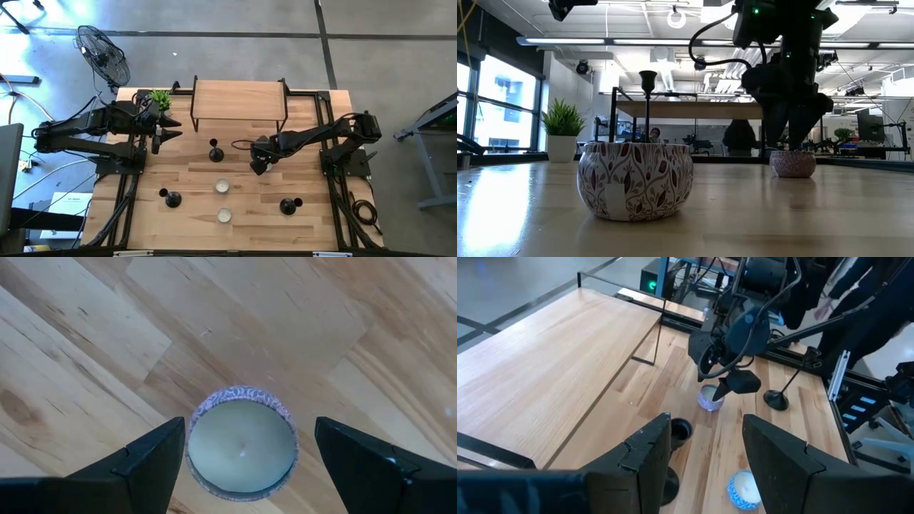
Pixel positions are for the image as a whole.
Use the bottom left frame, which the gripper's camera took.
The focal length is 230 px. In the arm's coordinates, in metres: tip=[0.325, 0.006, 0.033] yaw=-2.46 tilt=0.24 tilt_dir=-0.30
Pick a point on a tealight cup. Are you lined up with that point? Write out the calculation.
Tealight cup: pixel (242, 445)
Going straight down, the gripper lands at: (255, 424)
Offset right in the image ≈ -0.005 m
Offset up in the image ≈ -0.010 m
Image right, in the arm's axes = (cos(yaw), sin(yaw)) = (cos(-2.46), sin(-2.46)) = (-0.777, -0.630)
Image up, in the arm's axes = (-sin(yaw), cos(yaw)) = (0.630, -0.777)
Move = offset right × image right + offset up × image up = -0.005 × (-0.777, -0.630) + (-0.010) × (0.630, -0.777) = (-0.002, 0.011) m
Goal = tip + move = (0.325, 0.006) + (-0.002, 0.011) = (0.323, 0.017) m
Length of the move = √((-0.002)² + 0.011²) = 0.011 m
Lined up (within 0.02 m)? 0.011 < 0.02, so yes
